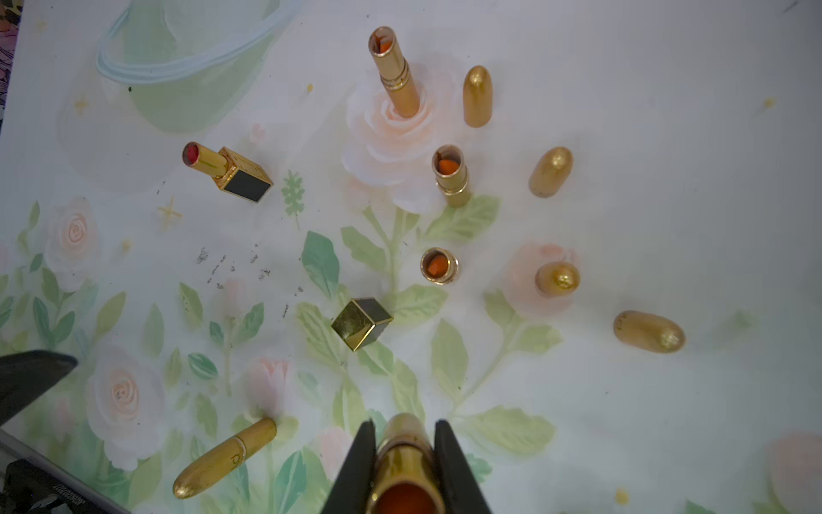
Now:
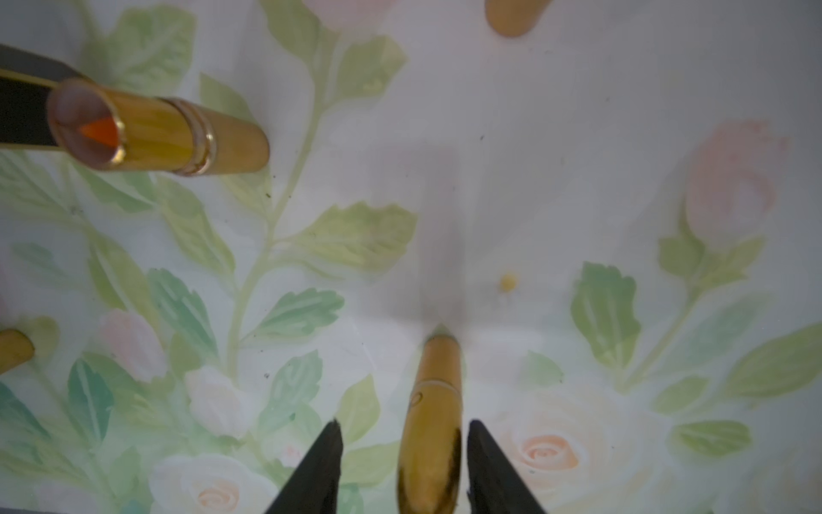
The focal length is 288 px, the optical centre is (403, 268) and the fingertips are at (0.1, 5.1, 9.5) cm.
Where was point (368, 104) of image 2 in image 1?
[534, 356]
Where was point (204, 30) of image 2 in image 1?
[451, 301]
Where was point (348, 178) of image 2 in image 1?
[513, 392]
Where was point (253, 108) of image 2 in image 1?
[465, 341]
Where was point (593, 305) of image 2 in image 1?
out of view
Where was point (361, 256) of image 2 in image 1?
[511, 442]
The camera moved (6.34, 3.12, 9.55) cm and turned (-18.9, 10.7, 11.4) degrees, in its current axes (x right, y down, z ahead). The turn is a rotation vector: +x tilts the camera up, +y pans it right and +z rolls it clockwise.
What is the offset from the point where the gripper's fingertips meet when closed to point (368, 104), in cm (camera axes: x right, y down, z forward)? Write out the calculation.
Same point in image 1: (534, 356)
Lens distortion: small, but non-square pixels can throw off triangulation
Depth: about 10.7 cm
Right of the camera: about -1.3 cm
Down from the camera: about -5.7 cm
From the fingertips = (right, down, depth) - fingertips = (-1.3, -5.7, 10.7) - (0.1, 5.1, 9.5) = (-1.4, -10.8, 1.2) cm
Between the fingers? no
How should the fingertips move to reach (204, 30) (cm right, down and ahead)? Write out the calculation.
Same point in image 1: (451, 301)
Lens distortion: small
Corrected for the turn = (451, 301) rotated by (18.9, -10.7, -11.4) degrees = (393, 201)
Shift in x = 393 - 204 = 189 px
Pixels from centre = 393 - 403 = -10 px
Depth = (focal length * move right - pixels from centre * move ahead) / shift = (288 * 6.34 - (-10) * 9.55) / 189 = (1825.92 - (-95.5)) / 189 = 1921.42 / 189 = 10.2 cm
Right of the camera: about -7.1 cm
Down from the camera: about -7.9 cm
From the fingertips = (right, down, depth) - fingertips = (-7.1, -7.9, 10.2) - (0.1, 5.1, 9.5) = (-7.2, -13.0, 0.7) cm
Between the fingers? no
